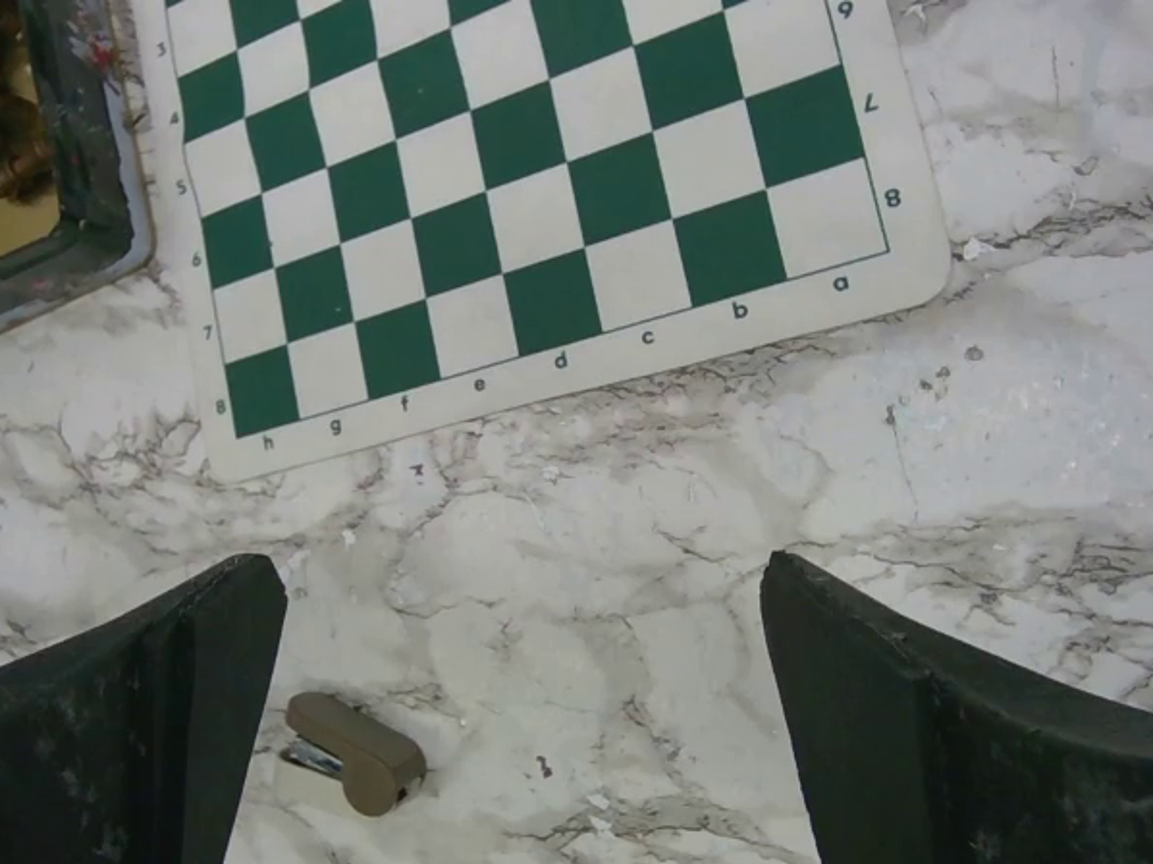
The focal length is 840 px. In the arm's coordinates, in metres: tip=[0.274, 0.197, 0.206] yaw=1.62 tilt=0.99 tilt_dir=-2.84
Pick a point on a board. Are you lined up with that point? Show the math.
Board: pixel (509, 201)
Going straight down, the gripper lands at: (705, 547)
Gap right in the image: about -0.078 m
Gap up in the image: about 0.146 m
Image right, in the arm's axes = (cos(yaw), sin(yaw)) = (cos(1.62), sin(1.62)) = (-0.049, 0.999)
Image up, in the arm's axes = (-sin(yaw), cos(yaw)) = (-0.999, -0.049)
Move = gap right * image right + gap up * image up = -0.078 * (-0.049, 0.999) + 0.146 * (-0.999, -0.049) = (-0.142, -0.085) m
Goal = tip + move = (0.274, 0.197) + (-0.142, -0.085) = (0.132, 0.112) m
Distance to move = sqrt((-0.142)^2 + (-0.085)^2) = 0.165 m
Lined up (within 0.02 m)? 0.165 >= 0.02, so no
